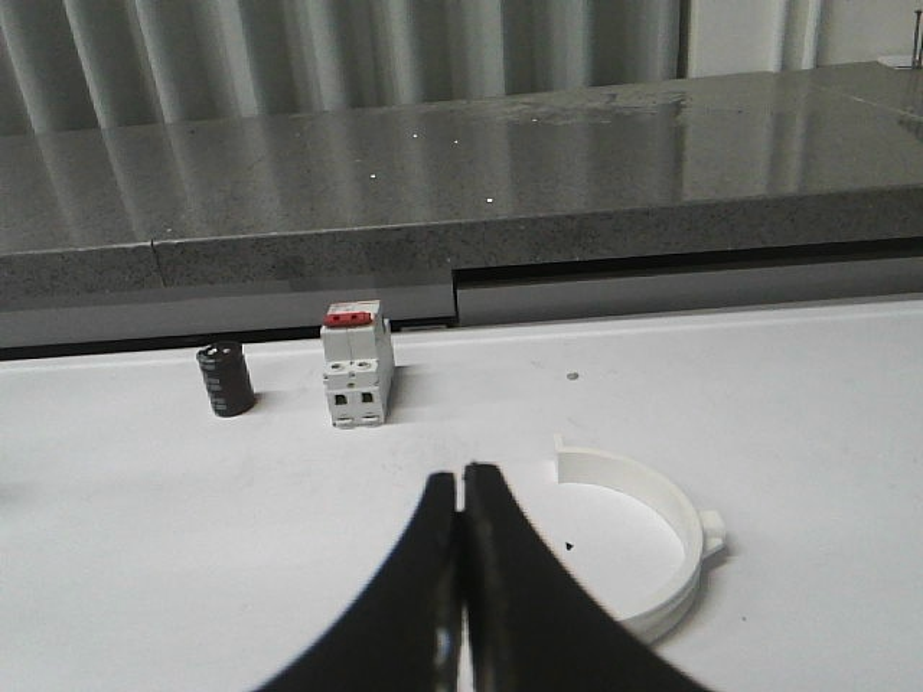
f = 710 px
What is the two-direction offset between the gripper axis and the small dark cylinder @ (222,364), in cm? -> 16.4 centimetres to the left, 12.0 centimetres down
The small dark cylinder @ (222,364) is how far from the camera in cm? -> About 48.1 centimetres
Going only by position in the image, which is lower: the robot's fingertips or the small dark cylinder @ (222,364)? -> The robot's fingertips
